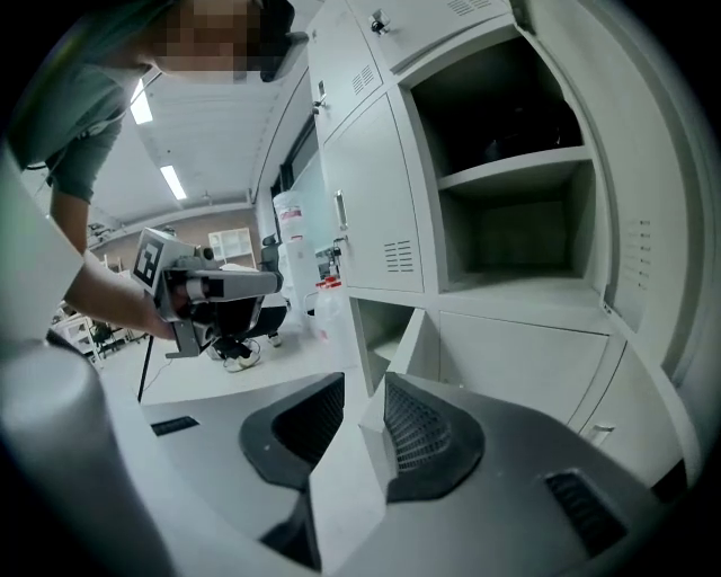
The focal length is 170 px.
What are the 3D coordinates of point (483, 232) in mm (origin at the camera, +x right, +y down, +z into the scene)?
(409, -194, 477)

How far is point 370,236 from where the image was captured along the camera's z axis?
38.0cm

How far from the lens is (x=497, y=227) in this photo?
439 millimetres

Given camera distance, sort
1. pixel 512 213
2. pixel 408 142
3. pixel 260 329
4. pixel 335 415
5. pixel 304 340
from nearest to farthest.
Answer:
pixel 335 415 < pixel 408 142 < pixel 512 213 < pixel 260 329 < pixel 304 340

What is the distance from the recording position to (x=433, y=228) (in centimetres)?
26.0

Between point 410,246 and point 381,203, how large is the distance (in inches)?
4.42

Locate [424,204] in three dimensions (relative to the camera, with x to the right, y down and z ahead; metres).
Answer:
(0.107, -0.145, 0.258)

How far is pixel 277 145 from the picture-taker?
2.068 m

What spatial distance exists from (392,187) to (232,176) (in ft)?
14.280

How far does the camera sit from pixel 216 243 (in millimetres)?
3365

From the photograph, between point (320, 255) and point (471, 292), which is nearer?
point (471, 292)

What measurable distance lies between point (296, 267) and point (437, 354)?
141.2 cm

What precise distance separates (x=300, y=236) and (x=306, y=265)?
294mm

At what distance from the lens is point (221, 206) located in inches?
128.26

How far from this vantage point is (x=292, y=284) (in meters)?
1.491

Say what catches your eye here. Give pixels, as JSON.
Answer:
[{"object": "open locker door", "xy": [416, 337]}]

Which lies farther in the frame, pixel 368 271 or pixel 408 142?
pixel 368 271

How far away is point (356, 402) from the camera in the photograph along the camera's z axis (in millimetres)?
627
